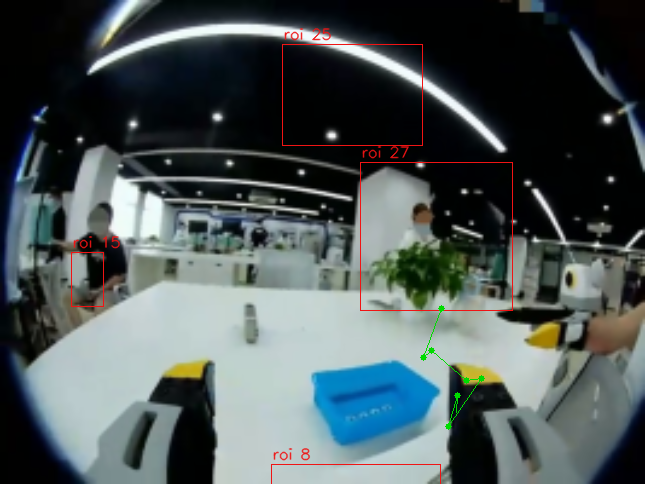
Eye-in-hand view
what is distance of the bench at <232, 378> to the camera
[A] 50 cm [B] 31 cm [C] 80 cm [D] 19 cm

B

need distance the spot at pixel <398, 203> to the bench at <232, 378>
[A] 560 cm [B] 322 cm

B

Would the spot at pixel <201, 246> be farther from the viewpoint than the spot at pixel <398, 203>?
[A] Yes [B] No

A

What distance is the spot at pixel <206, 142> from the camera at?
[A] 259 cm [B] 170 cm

A

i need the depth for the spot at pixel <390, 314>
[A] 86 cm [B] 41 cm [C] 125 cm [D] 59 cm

A

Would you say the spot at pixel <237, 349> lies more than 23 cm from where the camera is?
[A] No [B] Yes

B

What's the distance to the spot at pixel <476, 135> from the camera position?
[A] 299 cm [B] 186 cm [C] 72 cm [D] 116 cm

B

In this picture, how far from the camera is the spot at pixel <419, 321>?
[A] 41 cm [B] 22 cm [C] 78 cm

C

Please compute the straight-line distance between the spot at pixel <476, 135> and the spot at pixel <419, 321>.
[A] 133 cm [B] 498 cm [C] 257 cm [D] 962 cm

C

